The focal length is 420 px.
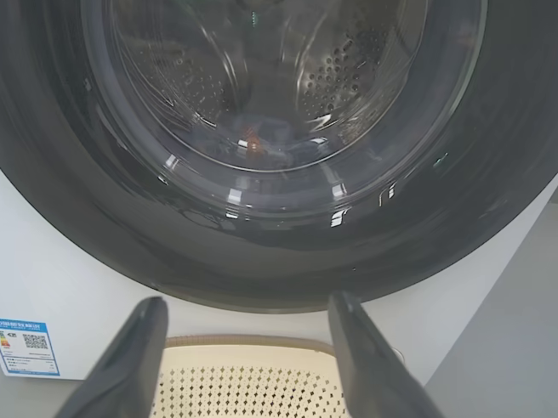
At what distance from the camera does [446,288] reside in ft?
1.510

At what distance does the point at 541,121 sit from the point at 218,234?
0.262 m

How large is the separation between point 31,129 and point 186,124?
0.116m

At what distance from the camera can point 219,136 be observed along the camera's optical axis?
0.357m

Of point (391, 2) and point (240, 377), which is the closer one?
point (391, 2)

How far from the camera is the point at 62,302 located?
0.417m

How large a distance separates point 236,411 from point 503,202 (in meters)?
0.392

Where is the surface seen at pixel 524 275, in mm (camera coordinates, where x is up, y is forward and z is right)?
(-140, 873, 511)

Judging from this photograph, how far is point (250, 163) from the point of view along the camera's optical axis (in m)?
0.369

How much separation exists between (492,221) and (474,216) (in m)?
0.019

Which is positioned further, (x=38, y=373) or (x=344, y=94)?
(x=38, y=373)

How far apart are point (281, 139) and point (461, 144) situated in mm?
143

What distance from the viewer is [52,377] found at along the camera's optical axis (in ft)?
1.611

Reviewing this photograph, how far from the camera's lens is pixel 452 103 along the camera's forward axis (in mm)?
324

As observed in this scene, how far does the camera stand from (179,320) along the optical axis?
0.448 m

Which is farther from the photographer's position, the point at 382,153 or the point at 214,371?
the point at 214,371

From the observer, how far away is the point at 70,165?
0.308 metres

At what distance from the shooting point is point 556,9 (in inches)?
10.79

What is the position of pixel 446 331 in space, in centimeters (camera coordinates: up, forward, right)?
(-15.0, 50.4, 20.4)

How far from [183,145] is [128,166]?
5.0 cm

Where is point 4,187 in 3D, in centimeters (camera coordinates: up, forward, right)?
(1.9, 33.9, -23.1)
